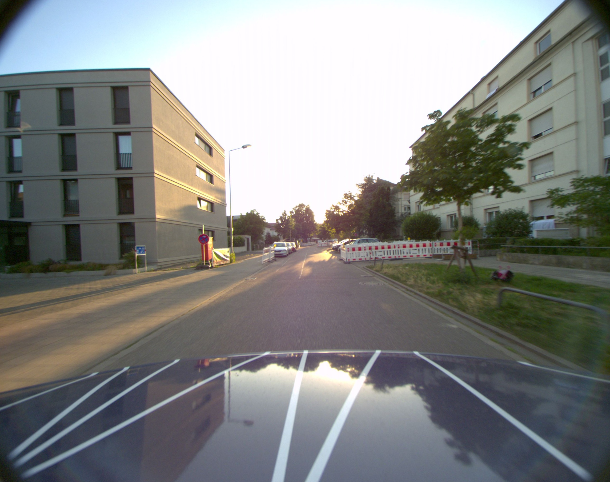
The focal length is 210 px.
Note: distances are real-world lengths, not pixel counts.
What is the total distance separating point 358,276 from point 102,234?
52.5 ft

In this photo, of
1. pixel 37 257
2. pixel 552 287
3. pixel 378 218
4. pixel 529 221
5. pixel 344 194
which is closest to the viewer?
pixel 552 287

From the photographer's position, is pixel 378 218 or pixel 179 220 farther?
pixel 378 218

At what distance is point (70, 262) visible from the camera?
45.4 ft

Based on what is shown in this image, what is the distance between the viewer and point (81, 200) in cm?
1367

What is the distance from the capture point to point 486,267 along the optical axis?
9505 mm

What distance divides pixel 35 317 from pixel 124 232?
10387 mm

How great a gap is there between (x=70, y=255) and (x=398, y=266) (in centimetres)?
2020

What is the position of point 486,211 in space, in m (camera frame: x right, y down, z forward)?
(17.00, -3.03, 20.21)

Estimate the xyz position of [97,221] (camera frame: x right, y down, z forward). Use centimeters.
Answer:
(-1323, -140, 1359)

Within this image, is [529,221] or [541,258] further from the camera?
[529,221]

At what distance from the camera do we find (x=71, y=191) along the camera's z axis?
46.4ft

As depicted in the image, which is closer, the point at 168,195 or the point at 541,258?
the point at 541,258

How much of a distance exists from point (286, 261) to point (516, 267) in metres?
13.4

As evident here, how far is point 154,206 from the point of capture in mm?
13678

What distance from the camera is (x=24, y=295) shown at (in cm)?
821

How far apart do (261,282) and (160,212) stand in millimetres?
10214

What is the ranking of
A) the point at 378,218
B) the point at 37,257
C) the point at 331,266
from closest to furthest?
the point at 331,266
the point at 37,257
the point at 378,218

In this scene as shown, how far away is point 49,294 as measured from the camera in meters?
8.07

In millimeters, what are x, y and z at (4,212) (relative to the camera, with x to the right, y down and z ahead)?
(-19286, -1984, 13672)

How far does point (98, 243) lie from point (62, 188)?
428cm

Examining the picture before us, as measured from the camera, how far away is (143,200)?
13663 mm

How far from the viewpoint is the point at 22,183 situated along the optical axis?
14726 mm
